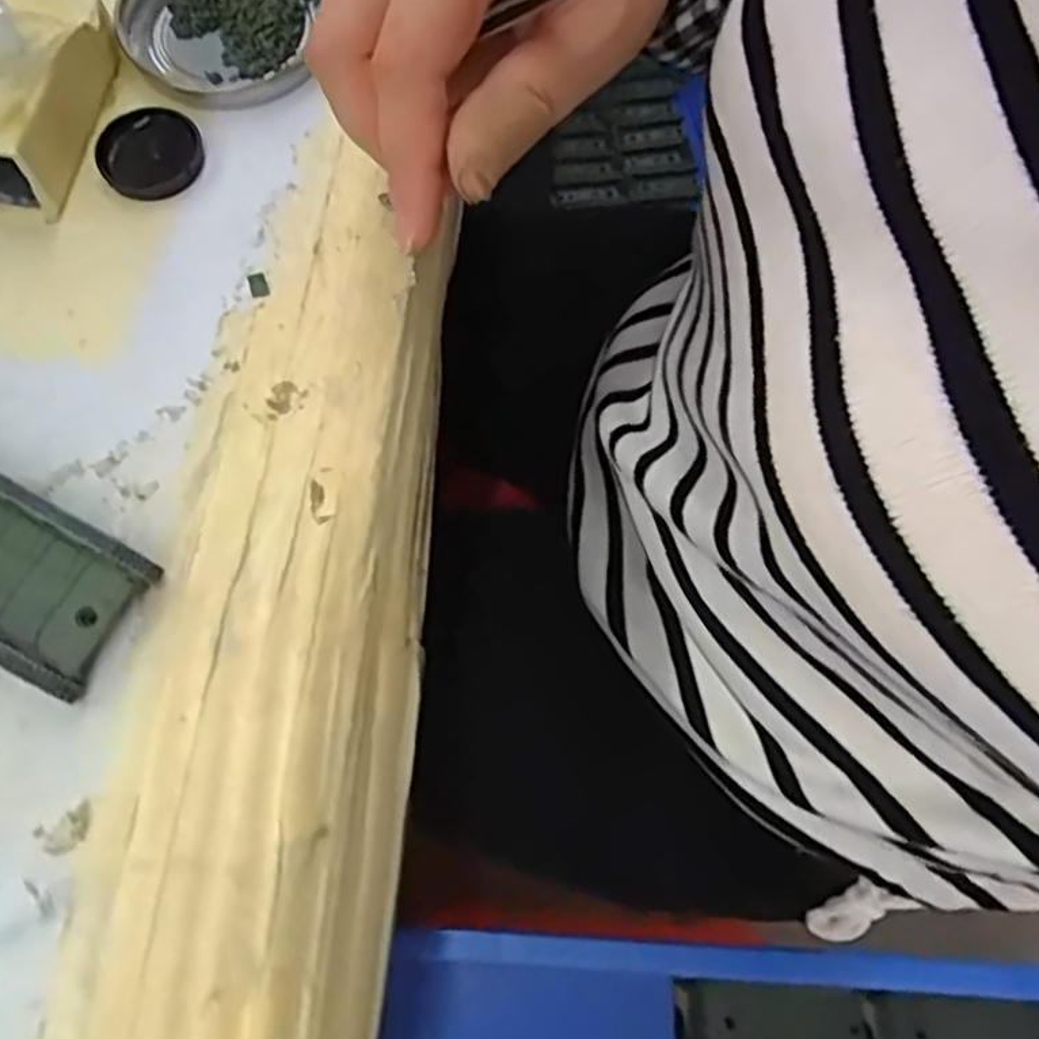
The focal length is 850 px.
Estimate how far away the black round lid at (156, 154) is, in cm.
29.8
